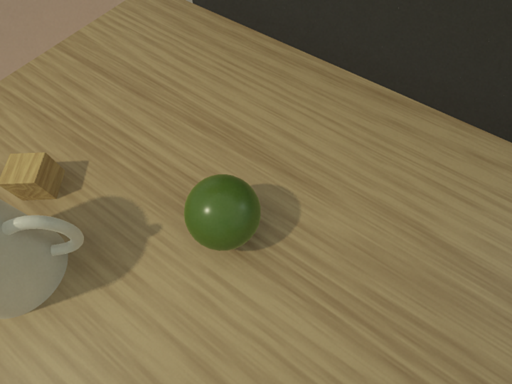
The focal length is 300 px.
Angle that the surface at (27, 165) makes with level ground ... 0°
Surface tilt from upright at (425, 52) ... 0°
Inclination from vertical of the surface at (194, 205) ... 51°
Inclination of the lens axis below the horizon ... 62°
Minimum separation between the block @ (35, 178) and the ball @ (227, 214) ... 15.0cm
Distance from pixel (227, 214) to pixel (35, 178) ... 19.9cm
